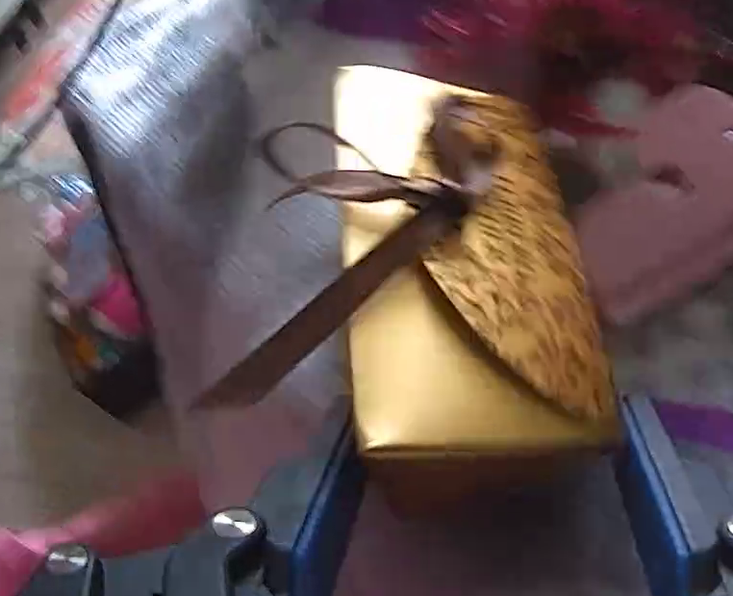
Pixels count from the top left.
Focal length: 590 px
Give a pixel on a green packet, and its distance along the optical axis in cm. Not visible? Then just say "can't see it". can't see it
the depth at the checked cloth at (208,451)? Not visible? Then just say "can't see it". can't see it
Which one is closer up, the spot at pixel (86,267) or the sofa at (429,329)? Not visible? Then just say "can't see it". can't see it
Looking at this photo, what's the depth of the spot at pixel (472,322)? 10.3 cm
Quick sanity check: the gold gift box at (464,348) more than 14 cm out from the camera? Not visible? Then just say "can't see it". No
